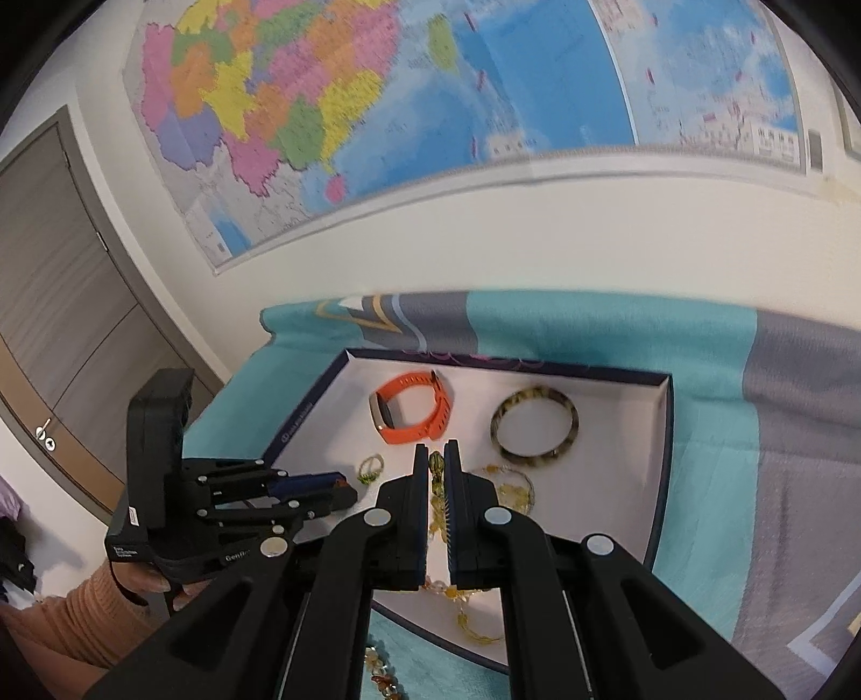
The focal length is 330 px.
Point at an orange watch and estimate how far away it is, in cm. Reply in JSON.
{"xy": [431, 428], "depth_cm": 23.8}
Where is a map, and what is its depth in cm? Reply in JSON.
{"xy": [279, 115], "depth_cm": 23.9}
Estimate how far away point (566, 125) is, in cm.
15.8
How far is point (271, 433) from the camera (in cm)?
33.6
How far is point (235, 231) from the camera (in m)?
0.443
